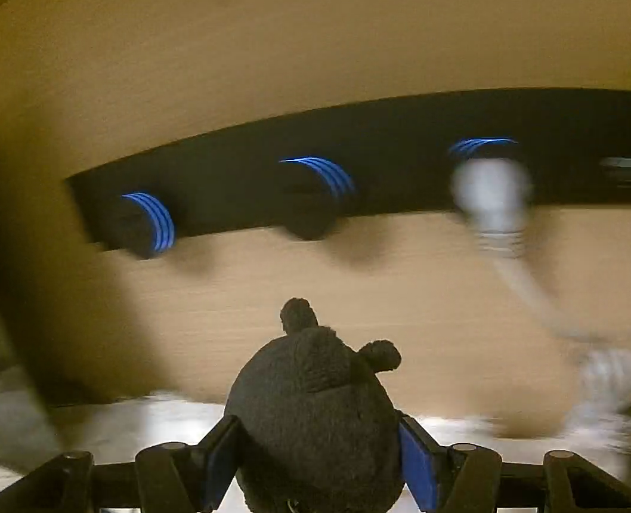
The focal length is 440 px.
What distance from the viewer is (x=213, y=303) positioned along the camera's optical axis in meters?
0.41

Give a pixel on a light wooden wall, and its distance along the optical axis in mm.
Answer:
(312,37), 292 mm

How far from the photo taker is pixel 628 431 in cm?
30.6

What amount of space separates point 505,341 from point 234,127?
0.28 metres

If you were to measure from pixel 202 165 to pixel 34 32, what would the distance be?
244mm

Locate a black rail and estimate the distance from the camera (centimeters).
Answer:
(372, 156), 30.7 centimeters

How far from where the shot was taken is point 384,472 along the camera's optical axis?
11.0 centimetres

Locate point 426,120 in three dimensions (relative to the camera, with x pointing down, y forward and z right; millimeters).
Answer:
(-95, 288, 75)

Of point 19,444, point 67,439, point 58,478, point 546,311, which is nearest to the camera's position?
point 58,478

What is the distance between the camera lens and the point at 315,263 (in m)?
0.37

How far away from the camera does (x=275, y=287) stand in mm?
391

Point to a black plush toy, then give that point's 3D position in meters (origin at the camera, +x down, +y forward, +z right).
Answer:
[318,442], at (0.050, 0.111, 0.001)

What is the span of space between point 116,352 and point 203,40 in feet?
1.15

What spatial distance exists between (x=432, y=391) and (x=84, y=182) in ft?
1.27

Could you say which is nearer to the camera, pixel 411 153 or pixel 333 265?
pixel 411 153

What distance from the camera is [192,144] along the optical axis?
34.2 centimetres

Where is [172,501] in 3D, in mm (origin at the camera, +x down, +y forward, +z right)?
(42, 66, -25)

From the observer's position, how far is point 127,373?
0.47m

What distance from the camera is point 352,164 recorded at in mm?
313

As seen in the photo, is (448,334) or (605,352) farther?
(448,334)
